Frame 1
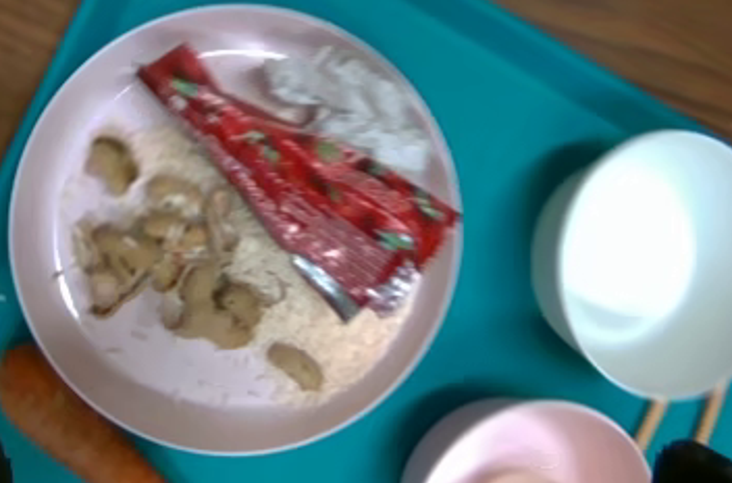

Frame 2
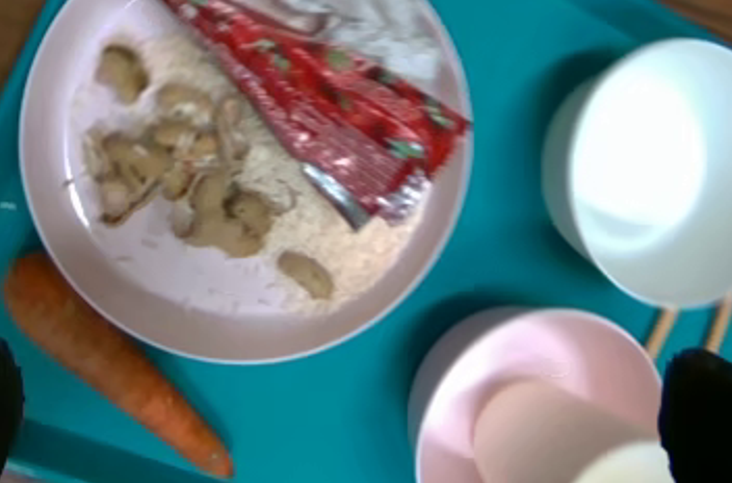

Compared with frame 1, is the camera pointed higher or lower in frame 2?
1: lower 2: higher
1

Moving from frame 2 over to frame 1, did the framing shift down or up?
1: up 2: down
1

